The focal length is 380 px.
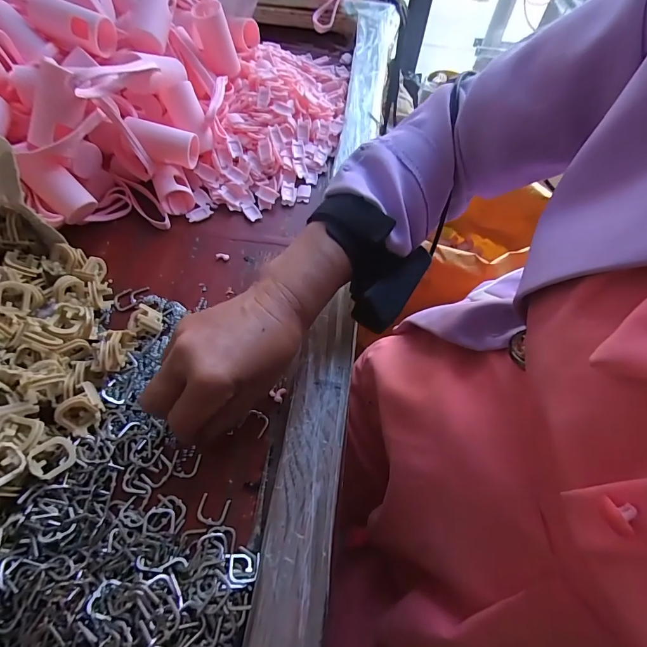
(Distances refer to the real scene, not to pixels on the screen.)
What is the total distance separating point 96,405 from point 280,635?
0.181m

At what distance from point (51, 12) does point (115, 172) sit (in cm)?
13.3

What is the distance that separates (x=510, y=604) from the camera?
0.761 ft

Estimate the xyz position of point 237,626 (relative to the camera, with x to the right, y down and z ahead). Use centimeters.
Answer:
(-4.8, 17.0, 21.3)

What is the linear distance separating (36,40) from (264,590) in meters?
0.467

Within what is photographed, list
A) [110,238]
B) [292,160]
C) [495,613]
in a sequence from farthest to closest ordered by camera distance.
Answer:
[292,160], [110,238], [495,613]

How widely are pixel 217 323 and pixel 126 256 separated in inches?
7.25

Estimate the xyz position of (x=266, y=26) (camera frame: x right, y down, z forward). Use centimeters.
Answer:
(-8.1, -42.2, 53.9)

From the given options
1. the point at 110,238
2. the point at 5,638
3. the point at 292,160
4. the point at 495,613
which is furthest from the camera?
the point at 292,160

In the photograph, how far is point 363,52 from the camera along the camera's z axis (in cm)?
48.0

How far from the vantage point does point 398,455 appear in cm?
30.3

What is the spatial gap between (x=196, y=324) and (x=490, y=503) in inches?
8.59

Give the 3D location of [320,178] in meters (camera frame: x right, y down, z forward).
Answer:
(-0.004, -0.155, 0.406)

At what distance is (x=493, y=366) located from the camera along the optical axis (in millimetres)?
280

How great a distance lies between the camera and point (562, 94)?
0.641 ft

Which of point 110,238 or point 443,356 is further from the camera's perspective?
point 110,238

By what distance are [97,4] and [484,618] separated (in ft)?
1.934

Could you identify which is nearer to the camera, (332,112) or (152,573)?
(152,573)

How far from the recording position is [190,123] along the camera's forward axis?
1.209 feet

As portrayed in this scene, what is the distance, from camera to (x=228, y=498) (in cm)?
25.0

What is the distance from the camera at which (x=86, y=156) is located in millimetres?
335

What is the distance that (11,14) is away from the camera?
1.067 feet

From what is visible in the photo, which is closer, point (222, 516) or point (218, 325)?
point (218, 325)
